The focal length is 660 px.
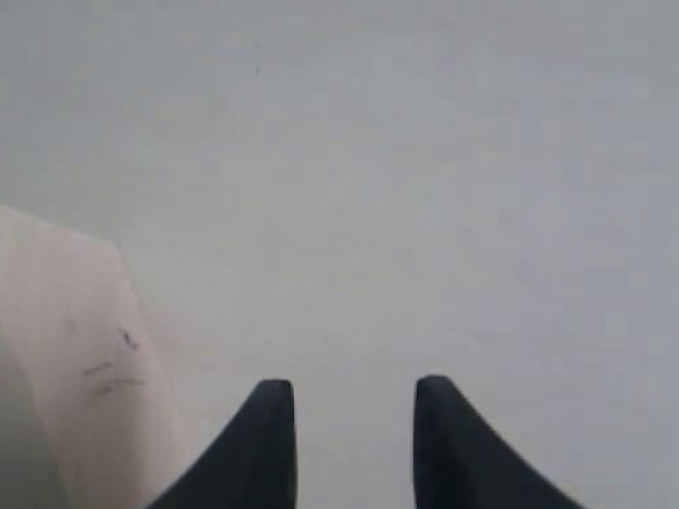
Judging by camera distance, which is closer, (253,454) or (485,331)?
(253,454)

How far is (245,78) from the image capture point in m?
0.20

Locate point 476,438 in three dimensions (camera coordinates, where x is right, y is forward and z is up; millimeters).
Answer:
(19, 92, -26)

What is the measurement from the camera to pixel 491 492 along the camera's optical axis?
0.08 m

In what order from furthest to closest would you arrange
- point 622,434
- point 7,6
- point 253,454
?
point 7,6, point 622,434, point 253,454

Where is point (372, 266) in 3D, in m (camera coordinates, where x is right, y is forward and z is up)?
(0.010, 0.191, -0.003)

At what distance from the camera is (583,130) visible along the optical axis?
7.67 inches

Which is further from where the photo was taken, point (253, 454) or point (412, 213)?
point (412, 213)

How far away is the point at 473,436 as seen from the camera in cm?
9.3

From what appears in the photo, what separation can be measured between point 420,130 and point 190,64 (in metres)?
0.07

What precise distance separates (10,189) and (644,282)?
18.7 centimetres

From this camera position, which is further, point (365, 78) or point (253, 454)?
point (365, 78)

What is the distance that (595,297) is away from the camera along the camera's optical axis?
0.616ft

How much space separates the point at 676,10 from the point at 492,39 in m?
0.06

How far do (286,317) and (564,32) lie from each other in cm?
12.0

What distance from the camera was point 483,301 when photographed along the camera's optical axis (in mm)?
189

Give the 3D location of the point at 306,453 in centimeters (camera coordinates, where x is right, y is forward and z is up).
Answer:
(-0.9, 18.4, -5.5)

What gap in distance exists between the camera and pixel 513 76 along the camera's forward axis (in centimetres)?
19.8

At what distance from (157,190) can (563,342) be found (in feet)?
0.41

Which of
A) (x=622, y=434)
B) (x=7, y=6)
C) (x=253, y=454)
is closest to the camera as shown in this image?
(x=253, y=454)

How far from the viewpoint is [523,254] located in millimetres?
190

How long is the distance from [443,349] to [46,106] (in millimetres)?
139

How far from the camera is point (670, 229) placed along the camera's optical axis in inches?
7.49
